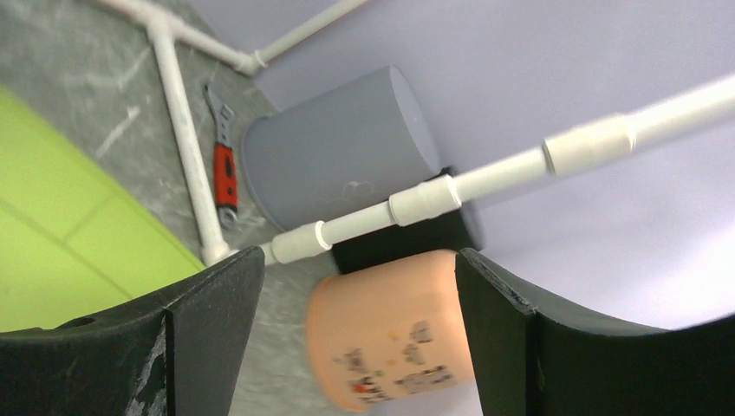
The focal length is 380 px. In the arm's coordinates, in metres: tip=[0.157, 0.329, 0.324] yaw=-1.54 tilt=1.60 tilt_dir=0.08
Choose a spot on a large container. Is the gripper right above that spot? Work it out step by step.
Large container: at (343, 151)
Going straight down, the gripper lands at: (4, 393)
Offset right in the image ≈ 0.169 m
Offset up in the image ≈ 0.353 m
Image right, in the arm's axes = (cos(yaw), sin(yaw)) = (cos(-1.54), sin(-1.54)) = (0.031, -1.000)
Image up, in the arm's axes = (-sin(yaw), cos(yaw)) = (1.000, 0.031)
Move = offset right · image right + offset up · image up = 0.169 · (0.031, -1.000) + 0.353 · (1.000, 0.031) = (0.358, -0.158) m
Goal = tip + move = (0.157, 0.329) + (0.358, -0.158) = (0.515, 0.171) m
Distance to move = √(0.358² + (-0.158)²) = 0.391 m
Lined up (within 0.02 m)? 0.391 ≥ 0.02, so no
